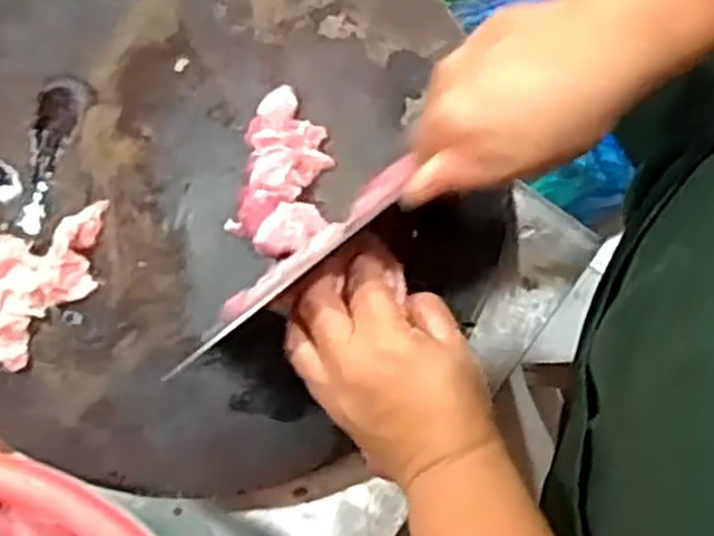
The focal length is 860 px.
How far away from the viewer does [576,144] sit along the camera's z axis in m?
0.36

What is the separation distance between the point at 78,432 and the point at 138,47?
0.734ft

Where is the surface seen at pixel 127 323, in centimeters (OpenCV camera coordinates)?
(-12.6, 3.1, 50.6)

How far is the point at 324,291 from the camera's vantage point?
1.451 feet

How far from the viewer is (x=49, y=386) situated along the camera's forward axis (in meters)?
0.51

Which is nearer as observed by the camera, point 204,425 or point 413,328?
point 413,328

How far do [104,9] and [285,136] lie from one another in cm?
14.2

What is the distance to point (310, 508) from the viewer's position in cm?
51.9

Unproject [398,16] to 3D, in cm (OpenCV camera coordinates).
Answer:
(2.5, -15.0, 51.1)

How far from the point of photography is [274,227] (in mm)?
490

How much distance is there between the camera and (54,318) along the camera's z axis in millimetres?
509

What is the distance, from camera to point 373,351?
41.4 centimetres

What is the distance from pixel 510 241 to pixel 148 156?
0.716 ft

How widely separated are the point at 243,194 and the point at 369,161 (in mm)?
74

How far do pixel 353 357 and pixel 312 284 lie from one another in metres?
0.05

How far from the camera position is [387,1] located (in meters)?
0.51

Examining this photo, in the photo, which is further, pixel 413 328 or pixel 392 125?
pixel 392 125

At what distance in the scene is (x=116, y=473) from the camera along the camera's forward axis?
49.7 cm

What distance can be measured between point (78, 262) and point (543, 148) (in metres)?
0.28

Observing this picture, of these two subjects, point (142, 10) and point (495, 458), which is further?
point (142, 10)

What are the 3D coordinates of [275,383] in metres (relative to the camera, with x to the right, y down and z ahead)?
(-0.044, 0.064, 0.492)
